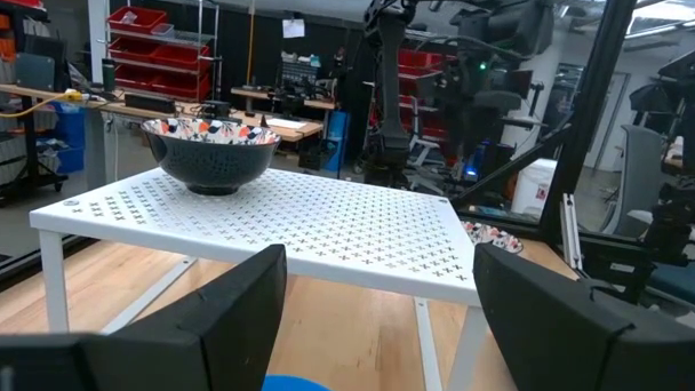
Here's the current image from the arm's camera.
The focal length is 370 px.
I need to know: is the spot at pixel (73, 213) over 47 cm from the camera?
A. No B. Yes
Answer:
A. No
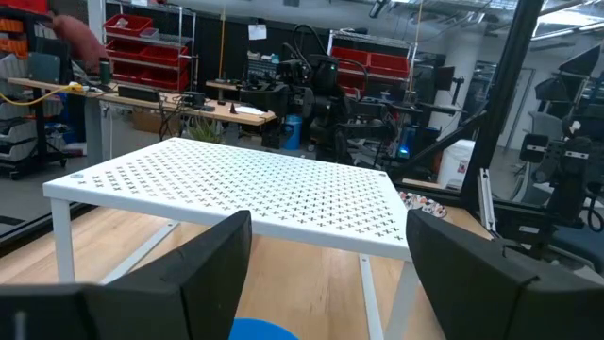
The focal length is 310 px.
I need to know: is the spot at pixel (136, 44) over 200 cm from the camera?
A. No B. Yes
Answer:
B. Yes
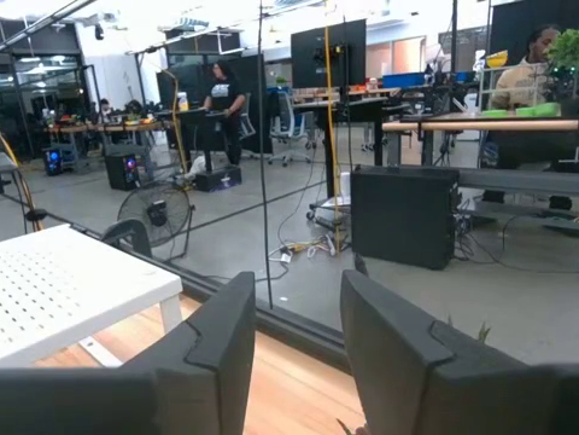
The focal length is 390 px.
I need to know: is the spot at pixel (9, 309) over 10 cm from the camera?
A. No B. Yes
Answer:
B. Yes
